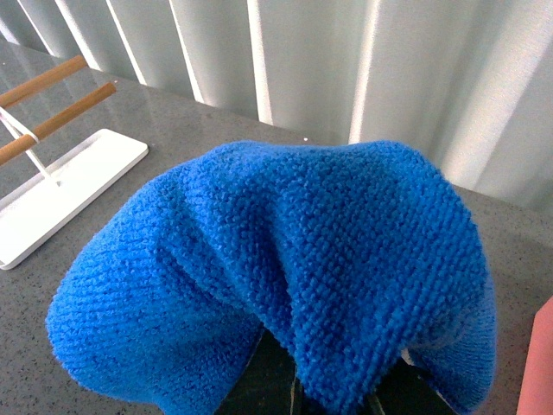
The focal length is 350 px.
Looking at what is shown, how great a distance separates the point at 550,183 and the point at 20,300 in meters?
0.626

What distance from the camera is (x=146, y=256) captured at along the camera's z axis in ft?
0.242

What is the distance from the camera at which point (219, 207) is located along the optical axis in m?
0.068

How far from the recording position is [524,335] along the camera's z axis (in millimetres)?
318

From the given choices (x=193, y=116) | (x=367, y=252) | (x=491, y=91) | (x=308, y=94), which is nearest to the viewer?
(x=367, y=252)

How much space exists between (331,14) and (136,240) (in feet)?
1.480

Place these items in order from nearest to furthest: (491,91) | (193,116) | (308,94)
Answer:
(491,91) → (308,94) → (193,116)

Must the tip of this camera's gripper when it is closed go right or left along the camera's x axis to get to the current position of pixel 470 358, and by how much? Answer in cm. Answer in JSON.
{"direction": "right", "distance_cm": 4.5}

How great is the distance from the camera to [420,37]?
37.5 centimetres

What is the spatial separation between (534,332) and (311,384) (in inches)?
13.84

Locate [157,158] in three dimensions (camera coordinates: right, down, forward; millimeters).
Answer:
(-179, -80, 519)

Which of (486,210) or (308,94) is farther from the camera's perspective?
(308,94)

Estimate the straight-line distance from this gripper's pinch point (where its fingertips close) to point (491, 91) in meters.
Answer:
0.372

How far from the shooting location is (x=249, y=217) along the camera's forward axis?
6.7 cm

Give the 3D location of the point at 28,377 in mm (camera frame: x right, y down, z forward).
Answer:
(-234, 156, 321)

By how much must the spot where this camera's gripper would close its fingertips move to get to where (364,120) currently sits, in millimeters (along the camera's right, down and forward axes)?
(110, -145, 363)

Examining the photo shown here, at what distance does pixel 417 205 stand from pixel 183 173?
5.1 cm

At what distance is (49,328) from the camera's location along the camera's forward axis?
3.32 inches

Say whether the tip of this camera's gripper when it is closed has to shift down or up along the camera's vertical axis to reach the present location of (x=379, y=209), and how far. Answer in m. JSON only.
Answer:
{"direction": "up", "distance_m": 0.023}

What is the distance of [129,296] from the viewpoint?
7.6 centimetres

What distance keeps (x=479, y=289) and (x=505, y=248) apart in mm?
385

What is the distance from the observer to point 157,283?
0.074 metres

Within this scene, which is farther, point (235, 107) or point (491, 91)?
point (235, 107)

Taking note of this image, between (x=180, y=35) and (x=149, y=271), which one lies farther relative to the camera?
(x=180, y=35)

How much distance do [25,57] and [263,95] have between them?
24.97 inches

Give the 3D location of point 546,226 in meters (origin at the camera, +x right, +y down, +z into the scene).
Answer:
(0.318, 0.017, 0.402)

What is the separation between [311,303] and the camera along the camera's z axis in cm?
6.2
